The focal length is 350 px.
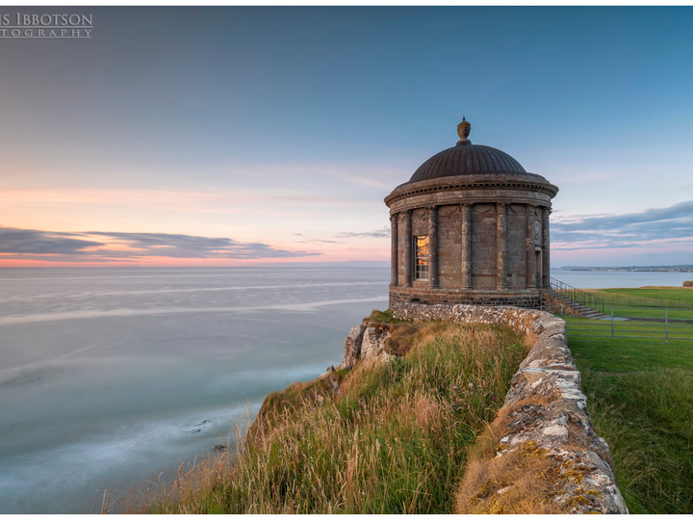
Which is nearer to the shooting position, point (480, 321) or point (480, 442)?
point (480, 442)

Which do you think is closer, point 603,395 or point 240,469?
point 240,469

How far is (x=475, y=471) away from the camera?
9.58 feet

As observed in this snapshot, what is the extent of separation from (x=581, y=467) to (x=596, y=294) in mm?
34549

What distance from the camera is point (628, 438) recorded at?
4.69 meters

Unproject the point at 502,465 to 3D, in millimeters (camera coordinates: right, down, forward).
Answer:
(1197, 1578, 2730)

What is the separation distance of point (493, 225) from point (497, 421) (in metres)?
16.4

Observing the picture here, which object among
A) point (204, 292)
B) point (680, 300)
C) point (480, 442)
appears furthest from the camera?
point (204, 292)

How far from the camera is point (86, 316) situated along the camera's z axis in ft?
135

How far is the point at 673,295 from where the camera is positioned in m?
28.8

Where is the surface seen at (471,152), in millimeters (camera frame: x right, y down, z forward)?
(7079, -6116, 20208)

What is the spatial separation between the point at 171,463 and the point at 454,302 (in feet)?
46.7

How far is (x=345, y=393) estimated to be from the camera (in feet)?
29.4

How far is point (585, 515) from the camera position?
2024 mm

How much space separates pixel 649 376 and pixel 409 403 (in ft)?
17.2

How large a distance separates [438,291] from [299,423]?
14.6 meters

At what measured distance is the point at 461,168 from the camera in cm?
1952

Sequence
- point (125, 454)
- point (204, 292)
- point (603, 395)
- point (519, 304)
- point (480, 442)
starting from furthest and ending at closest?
1. point (204, 292)
2. point (519, 304)
3. point (125, 454)
4. point (603, 395)
5. point (480, 442)

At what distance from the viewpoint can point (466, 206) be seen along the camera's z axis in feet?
60.7

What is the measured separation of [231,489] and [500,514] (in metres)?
3.21

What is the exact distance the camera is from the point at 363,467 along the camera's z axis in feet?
12.2

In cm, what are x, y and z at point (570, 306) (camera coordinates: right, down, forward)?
(1146, 240, 1837)

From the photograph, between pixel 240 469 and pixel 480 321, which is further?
pixel 480 321
